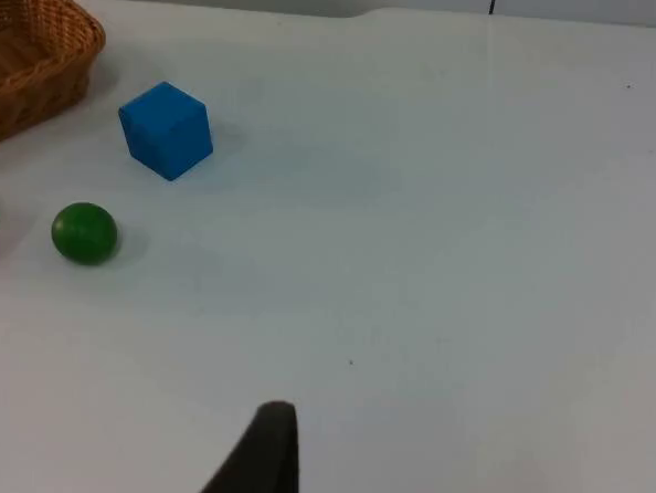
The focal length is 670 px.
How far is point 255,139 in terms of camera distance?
58.9 centimetres

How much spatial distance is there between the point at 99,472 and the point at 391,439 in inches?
6.75

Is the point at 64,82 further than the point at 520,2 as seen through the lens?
No

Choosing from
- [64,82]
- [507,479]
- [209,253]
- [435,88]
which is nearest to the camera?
[507,479]

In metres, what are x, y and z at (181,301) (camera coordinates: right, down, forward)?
(-0.103, 0.038, 0.471)

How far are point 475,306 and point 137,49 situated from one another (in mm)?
429

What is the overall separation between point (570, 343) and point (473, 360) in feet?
0.225

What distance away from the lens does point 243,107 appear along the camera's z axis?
618mm

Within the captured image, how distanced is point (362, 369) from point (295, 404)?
5.0 centimetres

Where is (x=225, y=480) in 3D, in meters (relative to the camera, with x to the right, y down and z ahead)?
(-0.013, 0.030, 0.086)

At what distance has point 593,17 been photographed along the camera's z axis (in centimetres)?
72.0

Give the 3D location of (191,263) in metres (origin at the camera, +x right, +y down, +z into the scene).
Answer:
(-0.100, 0.013, 0.494)

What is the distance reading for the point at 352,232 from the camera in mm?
517

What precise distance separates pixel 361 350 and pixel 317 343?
0.099 ft

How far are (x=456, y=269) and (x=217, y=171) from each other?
0.699ft

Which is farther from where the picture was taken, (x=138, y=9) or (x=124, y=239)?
(x=138, y=9)

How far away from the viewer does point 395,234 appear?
1.692 ft

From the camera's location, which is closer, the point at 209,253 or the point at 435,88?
the point at 209,253

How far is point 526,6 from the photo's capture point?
0.719m

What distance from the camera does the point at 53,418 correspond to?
411 mm

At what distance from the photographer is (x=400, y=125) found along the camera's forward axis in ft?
1.980

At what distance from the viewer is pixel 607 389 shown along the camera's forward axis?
0.429 metres

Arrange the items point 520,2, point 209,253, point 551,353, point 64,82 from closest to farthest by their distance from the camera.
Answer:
point 551,353 < point 209,253 < point 64,82 < point 520,2
